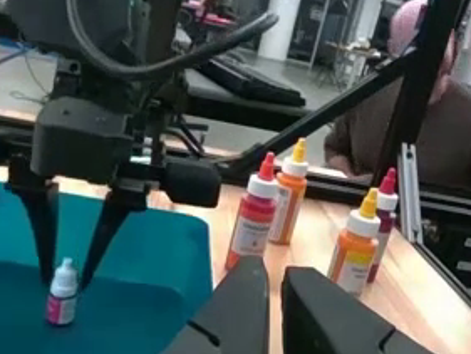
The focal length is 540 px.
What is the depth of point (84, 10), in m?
0.28
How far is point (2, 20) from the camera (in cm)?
112.5
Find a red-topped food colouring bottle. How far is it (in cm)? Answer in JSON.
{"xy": [384, 198], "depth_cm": 54.8}
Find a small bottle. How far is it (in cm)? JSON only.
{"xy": [295, 166], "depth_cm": 62.9}
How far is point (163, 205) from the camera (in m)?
0.69
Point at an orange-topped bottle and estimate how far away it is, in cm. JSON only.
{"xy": [354, 249], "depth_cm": 50.8}
